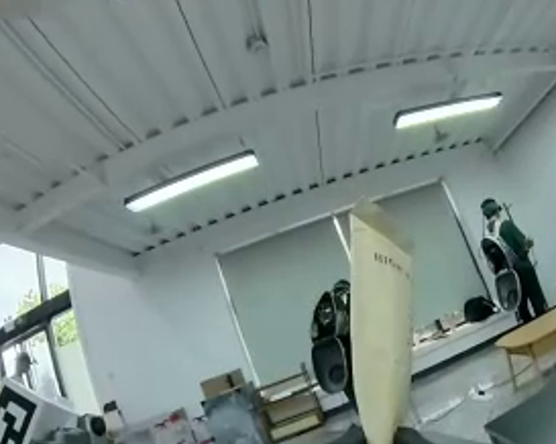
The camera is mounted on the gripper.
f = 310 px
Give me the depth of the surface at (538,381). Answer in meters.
1.60
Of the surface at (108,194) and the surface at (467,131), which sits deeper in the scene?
surface at (467,131)
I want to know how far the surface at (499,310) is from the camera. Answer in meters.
3.39
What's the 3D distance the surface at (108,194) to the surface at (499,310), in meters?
4.89
